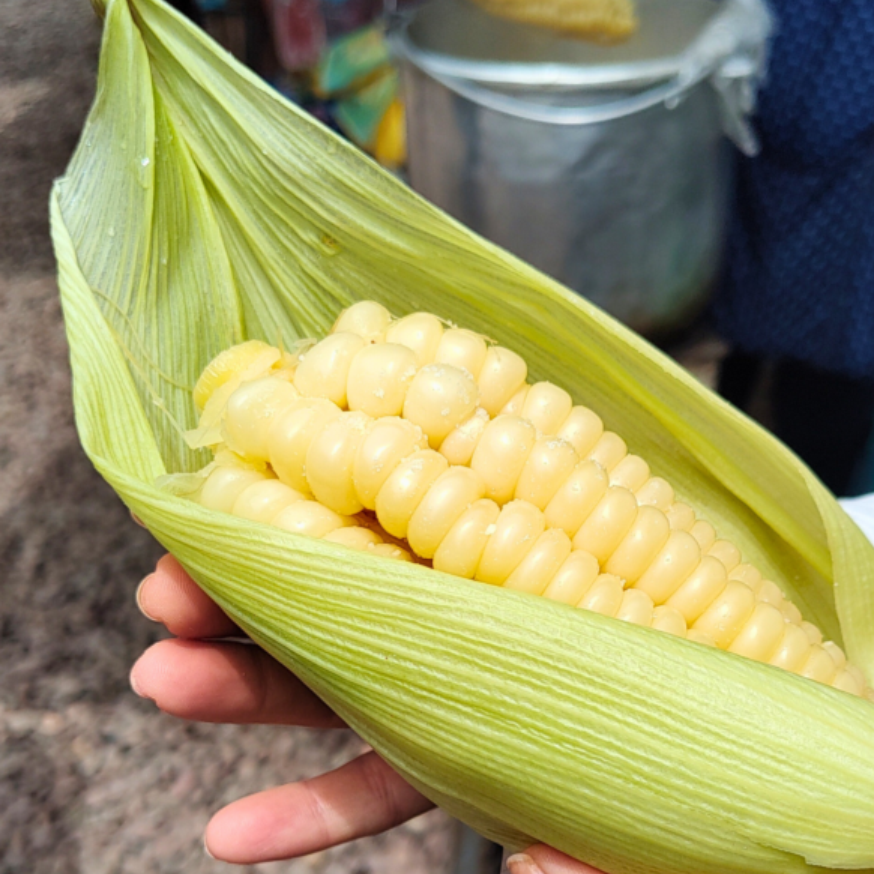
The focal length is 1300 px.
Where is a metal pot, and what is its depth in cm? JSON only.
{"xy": [577, 147], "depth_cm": 125.1}
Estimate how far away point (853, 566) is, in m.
0.594
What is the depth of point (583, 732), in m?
0.506
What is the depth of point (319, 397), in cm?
54.5
